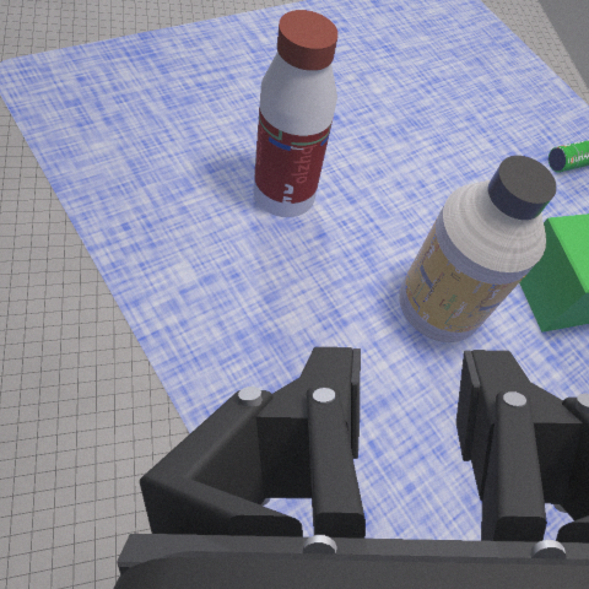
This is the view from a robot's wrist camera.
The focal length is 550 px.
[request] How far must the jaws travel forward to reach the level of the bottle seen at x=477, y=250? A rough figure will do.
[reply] about 14 cm
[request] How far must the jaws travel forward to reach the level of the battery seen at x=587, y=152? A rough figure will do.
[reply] about 34 cm
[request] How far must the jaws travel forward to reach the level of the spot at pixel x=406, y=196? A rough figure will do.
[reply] about 28 cm
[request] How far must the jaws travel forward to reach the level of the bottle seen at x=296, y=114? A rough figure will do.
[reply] about 20 cm
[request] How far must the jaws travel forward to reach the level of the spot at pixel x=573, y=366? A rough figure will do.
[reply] about 19 cm
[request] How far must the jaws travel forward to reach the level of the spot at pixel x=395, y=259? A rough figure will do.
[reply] about 23 cm
